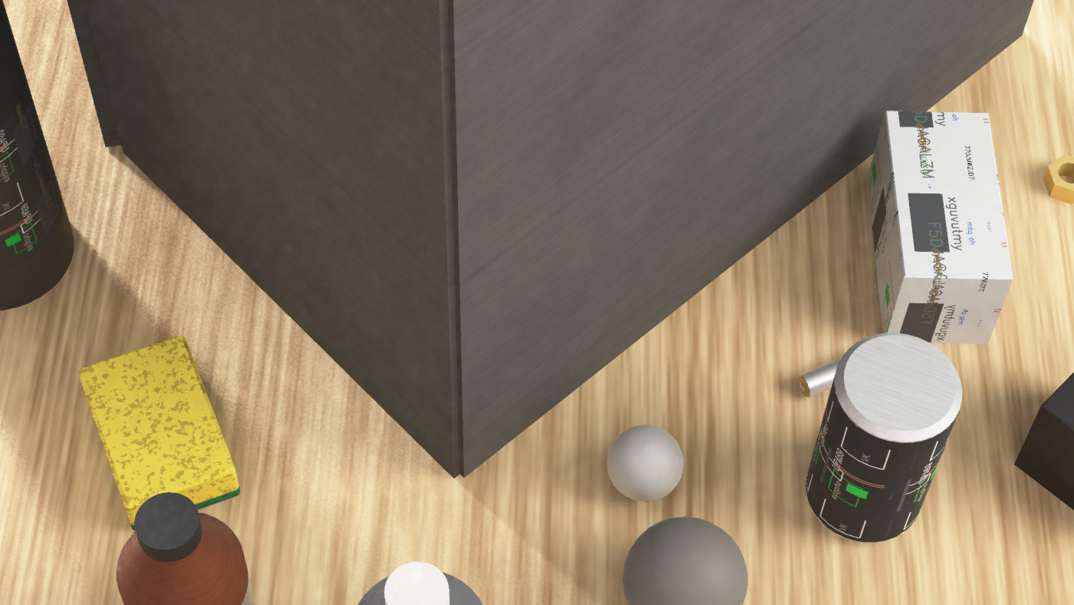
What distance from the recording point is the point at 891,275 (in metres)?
1.154

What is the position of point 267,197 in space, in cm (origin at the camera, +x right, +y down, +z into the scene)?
(-14.8, -5.8, 108.3)

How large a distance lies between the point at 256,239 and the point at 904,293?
0.375m

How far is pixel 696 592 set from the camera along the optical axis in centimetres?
101.7

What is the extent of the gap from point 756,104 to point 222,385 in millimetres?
350

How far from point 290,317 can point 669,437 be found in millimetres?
245

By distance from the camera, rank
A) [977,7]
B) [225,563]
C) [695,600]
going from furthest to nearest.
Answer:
1. [977,7]
2. [695,600]
3. [225,563]

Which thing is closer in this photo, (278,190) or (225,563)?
(225,563)

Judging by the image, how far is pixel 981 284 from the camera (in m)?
1.123

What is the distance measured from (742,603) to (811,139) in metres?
0.288

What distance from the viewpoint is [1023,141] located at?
49.71 inches

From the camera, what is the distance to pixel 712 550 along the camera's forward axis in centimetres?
102.5

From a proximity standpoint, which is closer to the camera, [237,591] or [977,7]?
[237,591]

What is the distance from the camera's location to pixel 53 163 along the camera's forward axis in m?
1.237

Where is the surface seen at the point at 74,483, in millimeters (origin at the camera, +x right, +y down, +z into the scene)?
(-262, 102, 1112)

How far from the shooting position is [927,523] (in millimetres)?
1109

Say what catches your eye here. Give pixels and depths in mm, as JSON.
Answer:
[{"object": "sponge", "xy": [159, 426], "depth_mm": 1099}]

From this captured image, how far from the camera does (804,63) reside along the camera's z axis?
42.58 inches
